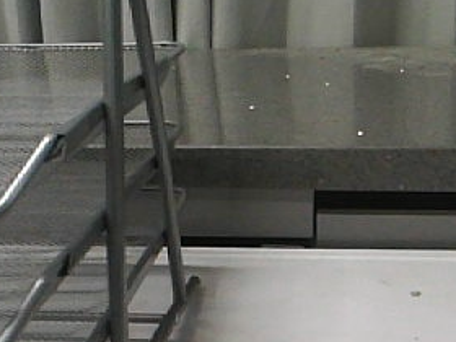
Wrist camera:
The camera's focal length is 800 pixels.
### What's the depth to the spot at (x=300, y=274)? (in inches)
That's 25.8 inches.

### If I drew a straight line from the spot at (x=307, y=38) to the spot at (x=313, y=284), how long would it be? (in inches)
Somewhere around 32.0 inches.

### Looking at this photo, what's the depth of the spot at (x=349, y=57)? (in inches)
Approximately 44.6 inches.

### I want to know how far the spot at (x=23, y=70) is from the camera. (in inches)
26.2 inches.

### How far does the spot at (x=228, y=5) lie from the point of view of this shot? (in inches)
The depth is 52.7 inches.

